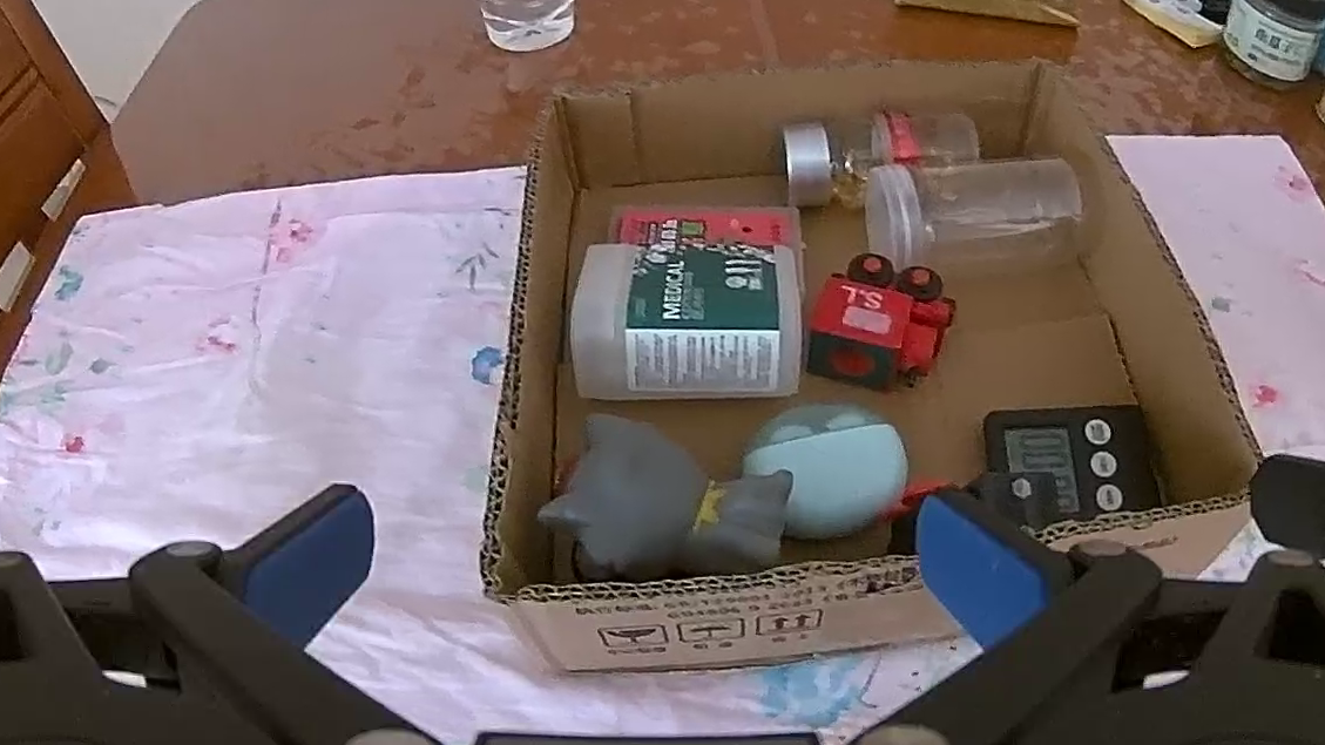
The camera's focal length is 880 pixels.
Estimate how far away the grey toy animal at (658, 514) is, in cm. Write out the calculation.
Real size: about 6.7 cm
Edges: (568, 484), (778, 555)
Size in pixels = sqrt((778 - 568)^2 + (555 - 484)^2) = 222 px
Distance = focal length * real size / size in pixels = 880 * 6.7 / 222 = 26.6 cm
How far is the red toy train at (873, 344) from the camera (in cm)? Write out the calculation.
Real size: about 4.9 cm
Edges: (862, 386), (895, 268)
Size in pixels = sqrt((895 - 862)^2 + (386 - 268)^2) = 123 px
Distance = focal length * real size / size in pixels = 880 * 4.9 / 123 = 35.1 cm
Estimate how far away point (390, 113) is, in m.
0.52
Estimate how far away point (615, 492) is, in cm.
25.9
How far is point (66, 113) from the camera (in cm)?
54.3
